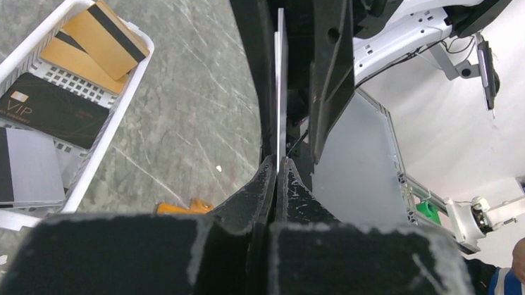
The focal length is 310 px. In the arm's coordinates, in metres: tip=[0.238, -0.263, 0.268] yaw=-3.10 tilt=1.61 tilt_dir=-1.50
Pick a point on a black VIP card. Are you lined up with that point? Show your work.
Black VIP card: at (36, 104)
Going straight down, the gripper lands at: (109, 276)
Offset right in the image ≈ -0.131 m
Offset up in the image ≈ 0.131 m
Image right, in the arm's axes = (cos(yaw), sin(yaw)) = (cos(-3.10), sin(-3.10)) = (-0.999, -0.042)
Image up, in the arm's axes = (-sin(yaw), cos(yaw)) = (0.042, -0.999)
Move = offset right × image right + offset up × image up = -0.131 × (-0.999, -0.042) + 0.131 × (0.042, -0.999) = (0.136, -0.125) m
Target = tip + move = (0.238, -0.263) + (0.136, -0.125) = (0.374, -0.388) m
Length of the move = √(0.136² + (-0.125)²) = 0.185 m
Lined up (within 0.02 m)? 0.185 ≥ 0.02, so no
